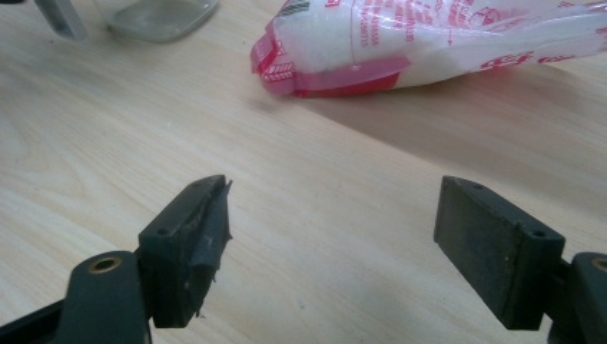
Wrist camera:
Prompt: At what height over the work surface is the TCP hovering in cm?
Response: About 3.7 centimeters.

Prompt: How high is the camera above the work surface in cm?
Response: About 13.6 centimeters.

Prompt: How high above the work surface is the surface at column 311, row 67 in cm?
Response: About 2.4 centimeters.

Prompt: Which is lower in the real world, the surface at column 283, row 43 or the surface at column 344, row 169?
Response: The surface at column 344, row 169.

